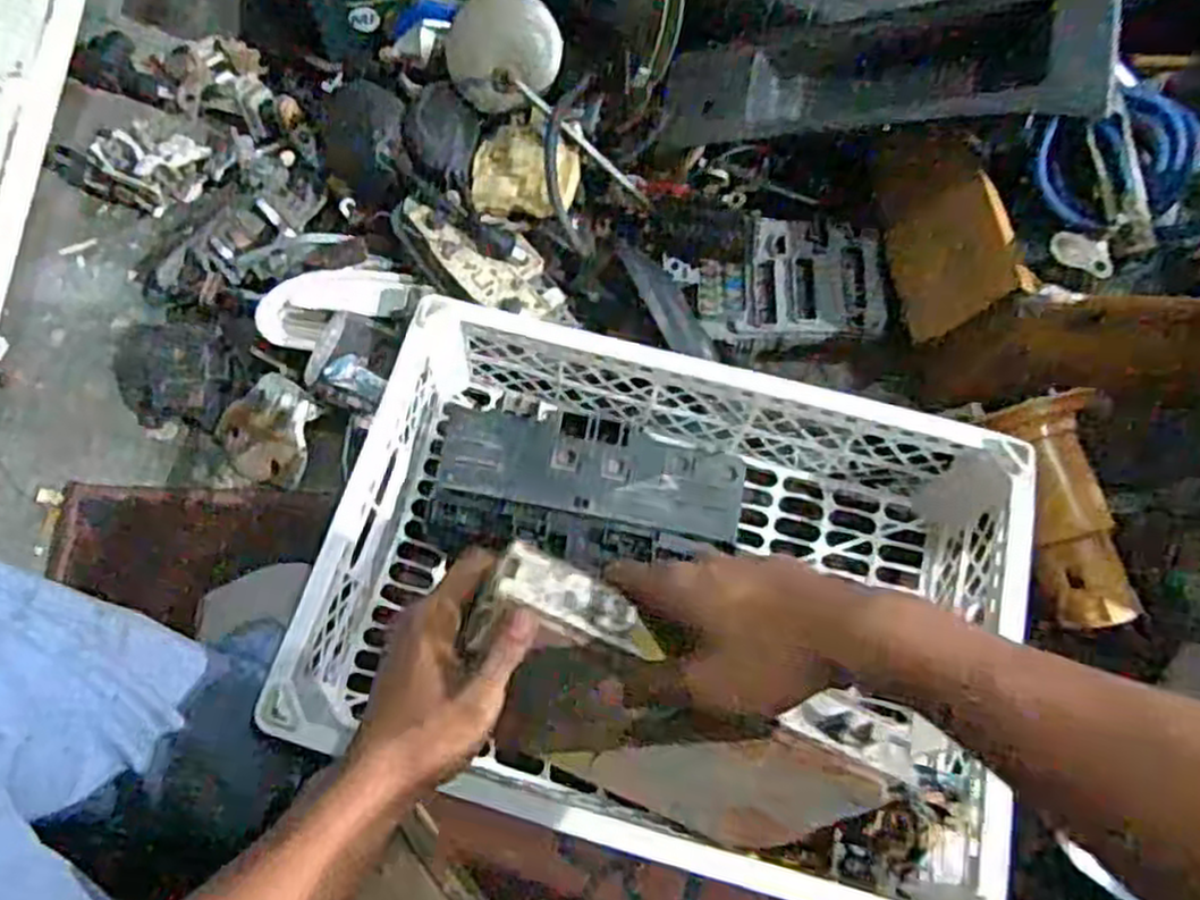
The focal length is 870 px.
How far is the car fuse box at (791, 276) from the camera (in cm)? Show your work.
Opposite edges: (696, 283), (885, 283)
True size ~ 15.9 cm
Size in the image = 885 - 696 = 189 px
Distance from the camera = focal length * true size / size in the image = 870 * 15.9 / 189 = 73.2 cm
